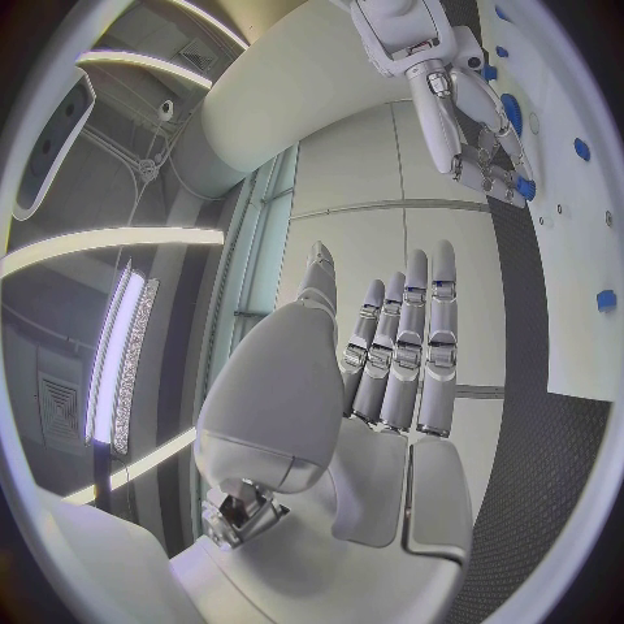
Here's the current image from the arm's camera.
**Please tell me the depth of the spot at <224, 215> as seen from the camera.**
1781 millimetres

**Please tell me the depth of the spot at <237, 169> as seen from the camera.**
1410 millimetres

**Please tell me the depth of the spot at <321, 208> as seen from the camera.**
1155 millimetres

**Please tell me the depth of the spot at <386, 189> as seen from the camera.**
937 millimetres

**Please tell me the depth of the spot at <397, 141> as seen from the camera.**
925 millimetres

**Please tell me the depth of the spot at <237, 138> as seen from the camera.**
1111 millimetres

